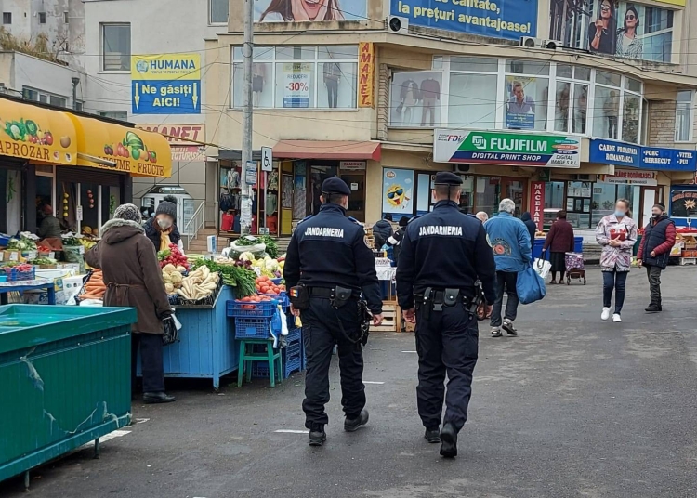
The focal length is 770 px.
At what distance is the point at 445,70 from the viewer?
26.8 m

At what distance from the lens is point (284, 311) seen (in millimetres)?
8539

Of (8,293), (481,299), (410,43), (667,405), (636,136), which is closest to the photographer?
(481,299)

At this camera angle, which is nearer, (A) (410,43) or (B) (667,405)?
(B) (667,405)

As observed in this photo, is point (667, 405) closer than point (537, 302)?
Yes

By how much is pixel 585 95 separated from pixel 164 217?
21356mm

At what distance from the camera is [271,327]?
26.6ft

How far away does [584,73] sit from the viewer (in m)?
27.8

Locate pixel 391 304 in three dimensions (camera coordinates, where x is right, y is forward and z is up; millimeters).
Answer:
(699, 12500, -894)

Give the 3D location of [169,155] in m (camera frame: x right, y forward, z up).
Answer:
(-4.80, 20.73, 2.51)

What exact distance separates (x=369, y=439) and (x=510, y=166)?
23247mm

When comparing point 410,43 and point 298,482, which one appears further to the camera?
point 410,43

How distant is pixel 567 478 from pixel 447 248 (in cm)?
185

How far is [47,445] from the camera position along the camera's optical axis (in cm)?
510

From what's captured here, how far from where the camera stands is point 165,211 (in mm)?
10359

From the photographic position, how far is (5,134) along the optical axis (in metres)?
13.6

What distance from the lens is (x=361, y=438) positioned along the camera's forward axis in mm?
6266

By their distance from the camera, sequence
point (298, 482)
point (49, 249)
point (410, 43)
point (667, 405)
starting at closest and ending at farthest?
point (298, 482) → point (667, 405) → point (49, 249) → point (410, 43)

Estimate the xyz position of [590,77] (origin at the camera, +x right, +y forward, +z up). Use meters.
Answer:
(8.76, 27.97, 6.20)

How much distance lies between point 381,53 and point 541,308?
13.4 metres

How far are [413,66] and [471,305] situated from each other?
21463mm

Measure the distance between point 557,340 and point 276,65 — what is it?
17229 millimetres

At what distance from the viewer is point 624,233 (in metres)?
12.1
